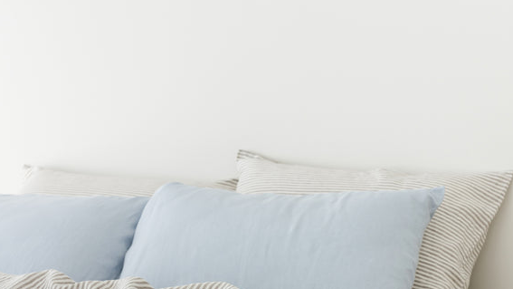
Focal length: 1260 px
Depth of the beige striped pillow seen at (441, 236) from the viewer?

2954 millimeters

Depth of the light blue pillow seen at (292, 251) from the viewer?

2773 millimeters

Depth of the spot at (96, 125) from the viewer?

3699 millimeters

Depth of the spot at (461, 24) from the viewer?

3076 millimeters

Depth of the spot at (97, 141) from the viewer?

3706 millimeters

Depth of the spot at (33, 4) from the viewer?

3731 millimeters

